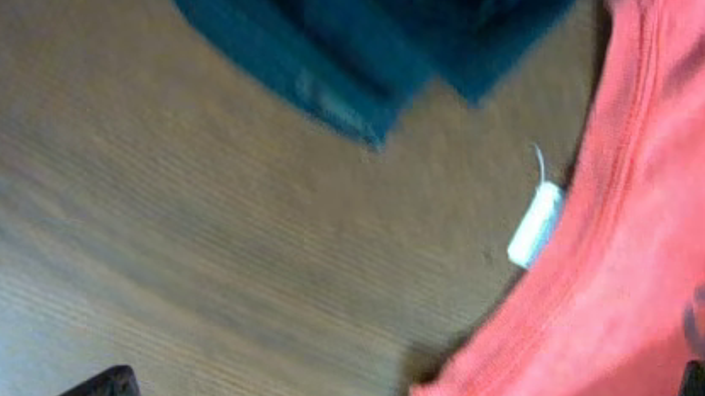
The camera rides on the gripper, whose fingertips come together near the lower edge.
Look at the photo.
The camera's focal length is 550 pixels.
Moving straight along its axis, the tool tip reaches the level of the white label after 12cm.
To bring the tool in line with the white label, nudge it right.
